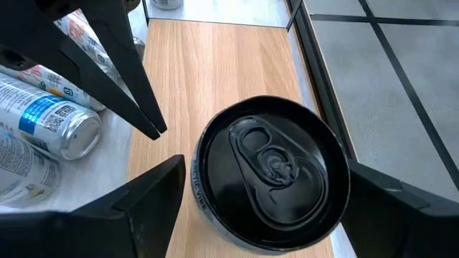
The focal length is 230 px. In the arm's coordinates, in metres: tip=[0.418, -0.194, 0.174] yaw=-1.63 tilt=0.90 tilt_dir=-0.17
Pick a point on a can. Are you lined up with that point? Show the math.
Can: at (29, 169)
Where the gripper would land if lowered straight down: (251, 167)
Offset right in the picture ≈ -0.176 m
Offset up in the picture ≈ 0.034 m
Picture right, in the arm's axes = (cos(yaw), sin(yaw)) = (cos(-1.63), sin(-1.63)) = (-0.059, -0.998)
Picture up, in the arm's axes = (-sin(yaw), cos(yaw)) = (0.998, -0.059)
Move = offset right · picture right + offset up · picture up = -0.176 · (-0.059, -0.998) + 0.034 · (0.998, -0.059) = (0.044, 0.174) m
Target = tip + move = (0.418, -0.194) + (0.044, 0.174) = (0.462, -0.020) m
Length of the move = √(0.044² + 0.174²) = 0.179 m
Lined up (within 0.02 m)? 0.179 ≥ 0.02, so no
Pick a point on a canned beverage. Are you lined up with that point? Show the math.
Canned beverage: at (48, 121)
Where the gripper would land if lowered straight down: (251, 167)
Offset right in the picture ≈ -0.172 m
Offset up in the picture ≈ 0.079 m
Picture right, in the arm's axes = (cos(yaw), sin(yaw)) = (cos(-1.63), sin(-1.63)) = (-0.059, -0.998)
Picture up, in the arm's axes = (-sin(yaw), cos(yaw)) = (0.998, -0.059)
Move = offset right · picture right + offset up · picture up = -0.172 · (-0.059, -0.998) + 0.079 · (0.998, -0.059) = (0.089, 0.167) m
Target = tip + move = (0.418, -0.194) + (0.089, 0.167) = (0.507, -0.027) m
Length of the move = √(0.089² + 0.167²) = 0.189 m
Lined up (within 0.02 m)? 0.189 ≥ 0.02, so no
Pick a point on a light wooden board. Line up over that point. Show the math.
Light wooden board: at (216, 64)
Where the gripper would land if lowered straight down: (251, 167)
Offset right in the picture ≈ -0.012 m
Offset up in the picture ≈ 0.182 m
Picture right, in the arm's axes = (cos(yaw), sin(yaw)) = (cos(-1.63), sin(-1.63)) = (-0.059, -0.998)
Picture up, in the arm's axes = (-sin(yaw), cos(yaw)) = (0.998, -0.059)
Move = offset right · picture right + offset up · picture up = -0.012 · (-0.059, -0.998) + 0.182 · (0.998, -0.059) = (0.182, 0.001) m
Target = tip + move = (0.418, -0.194) + (0.182, 0.001) = (0.600, -0.193) m
Length of the move = √(0.182² + 0.001²) = 0.182 m
Lined up to begin with (within 0.02 m)? 0.182 ≥ 0.02, so no
